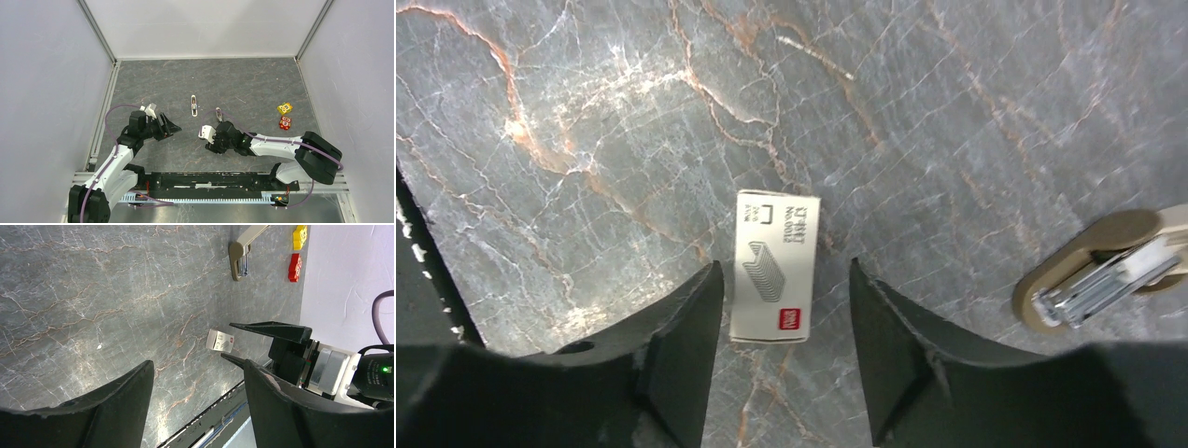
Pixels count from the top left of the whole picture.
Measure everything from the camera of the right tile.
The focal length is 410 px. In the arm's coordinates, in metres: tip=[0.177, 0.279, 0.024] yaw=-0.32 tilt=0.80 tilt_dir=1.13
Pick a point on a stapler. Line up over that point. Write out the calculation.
Stapler: pixel (1101, 276)
Where the gripper would land: (785, 268)
Offset right in the picture ≈ 0.130 m
Offset up in the picture ≈ -0.004 m
Picture right, in the arm's axes = (cos(yaw), sin(yaw)) = (cos(-0.32), sin(-0.32)) = (0.949, -0.315)
Picture up, in the arm's axes = (-sin(yaw), cos(yaw)) = (0.315, 0.949)
Move = offset right × picture right + offset up × picture up = 0.130 × (0.949, -0.315) + (-0.004) × (0.315, 0.949) = (0.122, -0.045) m
New position = tip + move = (0.177, 0.279) + (0.122, -0.045) = (0.299, 0.234) m
Length of the move = √(0.122² + (-0.045)²) = 0.130 m
Lined up to begin with (within 0.02 m)? 0.130 ≥ 0.02, so no
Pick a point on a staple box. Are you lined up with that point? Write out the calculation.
Staple box: pixel (775, 253)
Where the gripper would land: (785, 268)
Offset right in the picture ≈ -0.003 m
Offset up in the picture ≈ 0.006 m
Picture right, in the arm's axes = (cos(yaw), sin(yaw)) = (cos(-0.32), sin(-0.32)) = (0.949, -0.315)
Picture up, in the arm's axes = (-sin(yaw), cos(yaw)) = (0.315, 0.949)
Move = offset right × picture right + offset up × picture up = -0.003 × (0.949, -0.315) + 0.006 × (0.315, 0.949) = (-0.001, 0.007) m
New position = tip + move = (0.177, 0.279) + (-0.001, 0.007) = (0.176, 0.286) m
Length of the move = √((-0.001)² + 0.007²) = 0.007 m
Lined up (within 0.02 m)? 0.007 < 0.02, so yes
